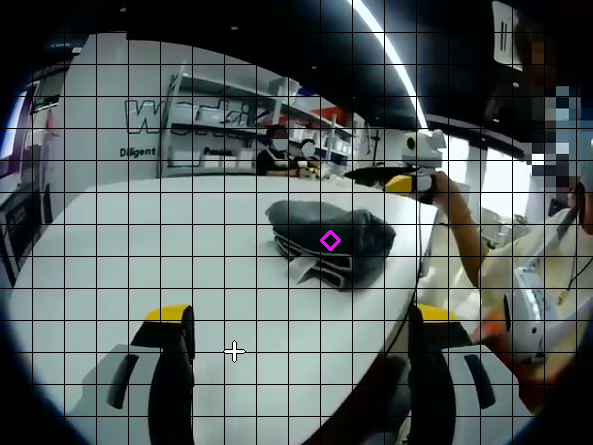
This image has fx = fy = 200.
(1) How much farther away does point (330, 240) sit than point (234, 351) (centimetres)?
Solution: 12.1
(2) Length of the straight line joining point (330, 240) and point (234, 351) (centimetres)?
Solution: 17.8
